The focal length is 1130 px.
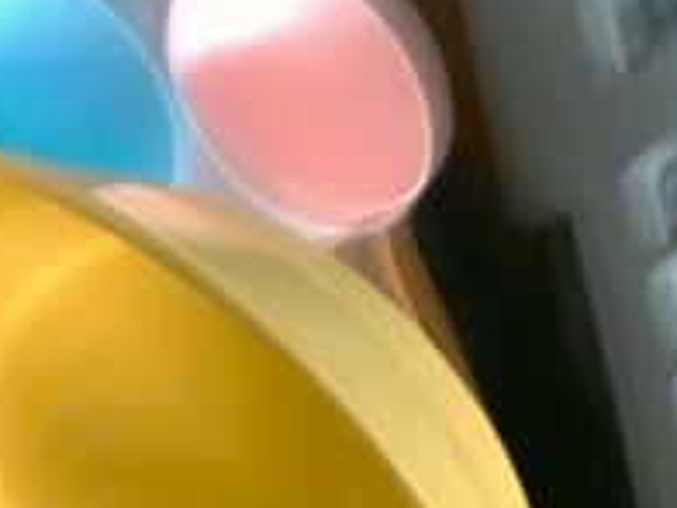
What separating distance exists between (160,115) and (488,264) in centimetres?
18.6

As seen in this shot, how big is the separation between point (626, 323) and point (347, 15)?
16.9cm

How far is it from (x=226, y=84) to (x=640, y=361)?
0.655 feet

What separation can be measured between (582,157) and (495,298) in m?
0.068

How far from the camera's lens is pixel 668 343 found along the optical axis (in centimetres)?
39.5

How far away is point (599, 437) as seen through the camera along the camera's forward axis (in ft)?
1.328

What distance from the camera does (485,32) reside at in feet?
1.565

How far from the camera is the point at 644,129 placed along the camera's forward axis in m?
0.413

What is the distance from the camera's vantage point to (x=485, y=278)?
0.417m

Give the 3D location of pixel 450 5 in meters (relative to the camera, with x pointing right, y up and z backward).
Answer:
(0.047, 0.101, -0.468)

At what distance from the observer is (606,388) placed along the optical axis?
1.345ft

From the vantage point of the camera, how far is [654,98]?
1.351ft

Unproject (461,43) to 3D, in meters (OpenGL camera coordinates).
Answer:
(0.051, 0.085, -0.462)

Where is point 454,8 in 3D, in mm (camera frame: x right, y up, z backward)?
(49, 99, -468)

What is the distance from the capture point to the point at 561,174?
0.441 metres

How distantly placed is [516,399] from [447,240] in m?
0.063

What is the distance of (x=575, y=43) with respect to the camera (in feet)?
1.460
